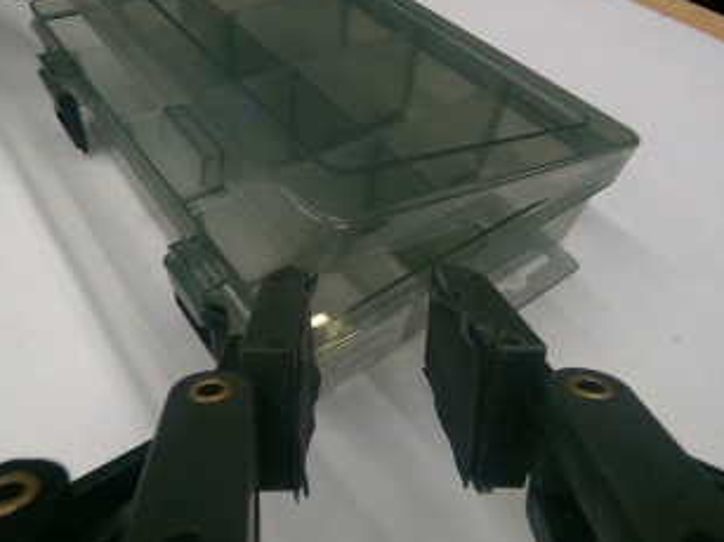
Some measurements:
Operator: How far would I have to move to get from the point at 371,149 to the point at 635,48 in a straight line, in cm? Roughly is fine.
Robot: Around 24 centimeters.
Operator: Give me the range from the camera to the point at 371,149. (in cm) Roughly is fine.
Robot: Around 16 centimeters.
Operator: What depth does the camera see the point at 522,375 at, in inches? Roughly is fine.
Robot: Around 3 inches.
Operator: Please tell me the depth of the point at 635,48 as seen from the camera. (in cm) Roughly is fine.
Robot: Around 31 centimeters.
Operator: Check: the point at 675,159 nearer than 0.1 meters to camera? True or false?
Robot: False.
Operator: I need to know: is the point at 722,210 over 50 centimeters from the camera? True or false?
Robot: False.
